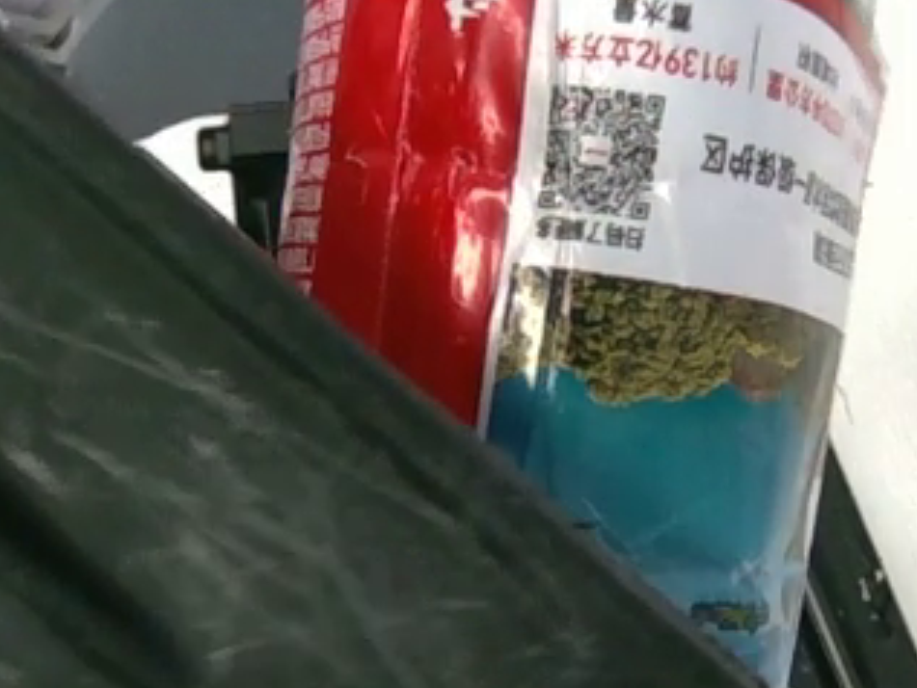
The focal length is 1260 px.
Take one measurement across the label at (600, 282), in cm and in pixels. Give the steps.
Physical size ≈ 5.3 cm
Edges: (281, 232), (844, 321)
Apparent size = √((844 − 281)² + (321 − 232)²) = 570 px
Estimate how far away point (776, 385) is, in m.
0.112
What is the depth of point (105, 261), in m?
0.074
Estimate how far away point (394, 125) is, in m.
0.109
